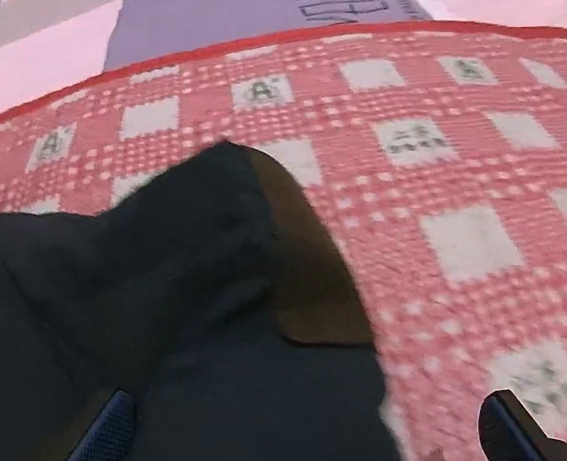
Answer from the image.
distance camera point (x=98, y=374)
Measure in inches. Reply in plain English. 5.8 inches.
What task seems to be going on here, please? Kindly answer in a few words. Handling or folding a garment
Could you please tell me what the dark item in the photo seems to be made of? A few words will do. Fabric or cloth
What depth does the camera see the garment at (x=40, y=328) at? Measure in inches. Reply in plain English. That's 6.0 inches.
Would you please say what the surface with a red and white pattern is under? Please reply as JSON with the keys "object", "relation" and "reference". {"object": "red and white patterned surface", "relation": "under", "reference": "dark cloth item"}
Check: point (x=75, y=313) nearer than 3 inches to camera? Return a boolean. false
